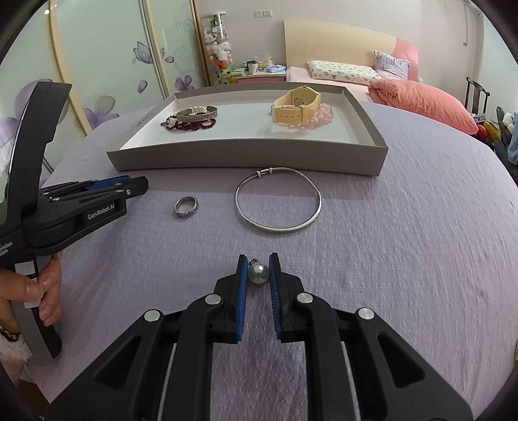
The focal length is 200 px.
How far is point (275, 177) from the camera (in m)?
0.182
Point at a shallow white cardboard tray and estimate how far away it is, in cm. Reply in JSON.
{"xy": [349, 151], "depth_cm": 15.5}
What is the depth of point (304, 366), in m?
0.085
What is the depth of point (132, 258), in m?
0.139
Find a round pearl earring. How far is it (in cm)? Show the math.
Position in the image: (258, 271)
Endpoints: (257, 284), (259, 262)
Span in the image = sqrt((259 - 257)^2 + (284 - 262)^2) = 22 px
Real span ≈ 1.4 cm
Depth = focal length * real span / span in the image = 200 * 1.4 / 22 = 12.7 cm
